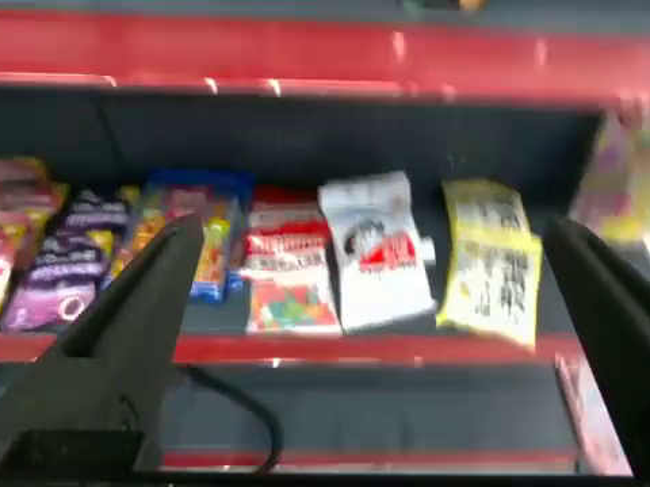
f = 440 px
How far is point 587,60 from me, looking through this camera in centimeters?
28.6cm
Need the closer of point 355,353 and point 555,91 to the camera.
point 555,91
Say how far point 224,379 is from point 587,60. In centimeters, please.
86.4cm
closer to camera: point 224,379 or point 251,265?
point 251,265
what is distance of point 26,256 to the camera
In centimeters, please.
65.2cm
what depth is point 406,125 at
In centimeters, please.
68.4cm
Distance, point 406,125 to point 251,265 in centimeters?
31.8cm
